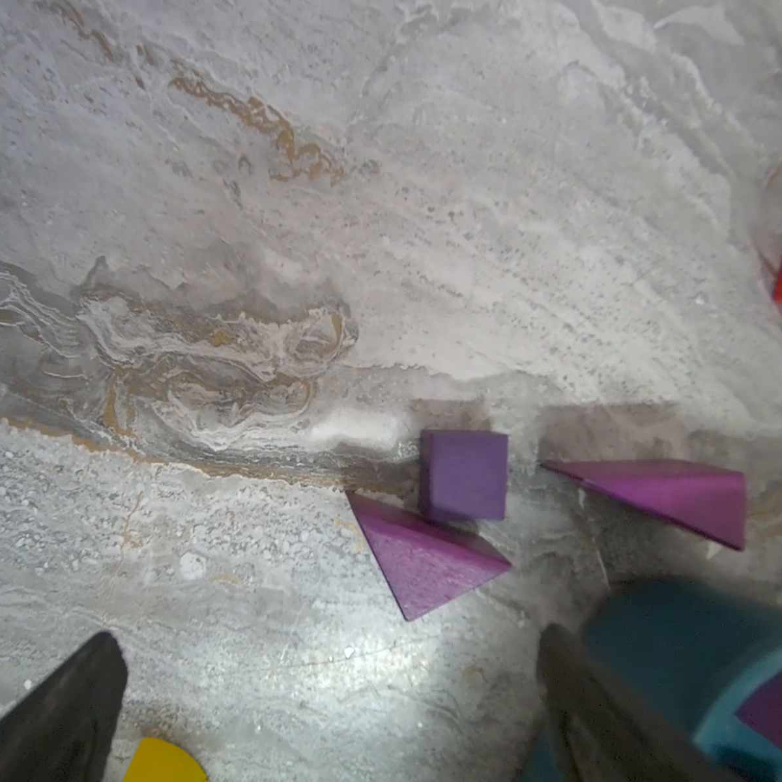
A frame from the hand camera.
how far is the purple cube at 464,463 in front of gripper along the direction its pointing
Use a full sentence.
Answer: Looking down the gripper's axis, the fingertips are behind the purple cube at 464,463 by 6.9 centimeters.
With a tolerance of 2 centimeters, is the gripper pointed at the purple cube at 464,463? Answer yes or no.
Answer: no
